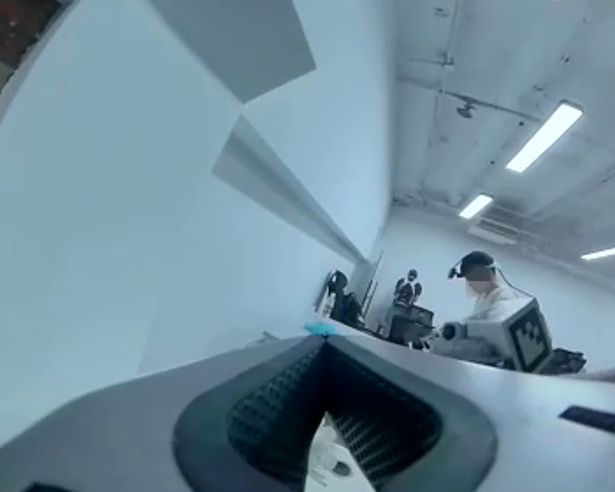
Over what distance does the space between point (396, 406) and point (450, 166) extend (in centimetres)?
354.1

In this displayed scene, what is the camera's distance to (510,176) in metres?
2.665

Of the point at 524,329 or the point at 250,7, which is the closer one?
the point at 524,329

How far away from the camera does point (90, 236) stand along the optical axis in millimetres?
413

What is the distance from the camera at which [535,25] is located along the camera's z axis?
3.413ft

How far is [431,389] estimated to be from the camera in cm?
6.9

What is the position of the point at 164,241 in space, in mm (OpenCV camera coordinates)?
(-328, -4, 573)

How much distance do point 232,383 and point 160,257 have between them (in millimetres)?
596

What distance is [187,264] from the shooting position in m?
0.950

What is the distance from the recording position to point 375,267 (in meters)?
4.384

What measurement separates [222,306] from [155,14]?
116.2 centimetres

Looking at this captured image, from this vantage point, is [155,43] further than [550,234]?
No

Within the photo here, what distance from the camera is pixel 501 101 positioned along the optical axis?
178.0 cm

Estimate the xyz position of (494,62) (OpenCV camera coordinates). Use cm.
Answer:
(144.5, -138.0, 146.3)

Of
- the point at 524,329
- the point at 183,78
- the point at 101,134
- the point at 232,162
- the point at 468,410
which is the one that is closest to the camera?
the point at 468,410

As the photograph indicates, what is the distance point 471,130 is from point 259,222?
7.915 feet

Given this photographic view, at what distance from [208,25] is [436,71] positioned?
7.023 ft

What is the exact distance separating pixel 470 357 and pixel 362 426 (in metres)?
0.206

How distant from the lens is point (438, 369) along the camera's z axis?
79mm

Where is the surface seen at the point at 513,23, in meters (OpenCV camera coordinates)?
(1.396, -1.461, 1.109)

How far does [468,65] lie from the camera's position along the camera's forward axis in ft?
5.243

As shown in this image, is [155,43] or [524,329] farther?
[155,43]

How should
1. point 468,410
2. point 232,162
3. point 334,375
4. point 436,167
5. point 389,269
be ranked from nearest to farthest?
point 468,410
point 334,375
point 232,162
point 436,167
point 389,269
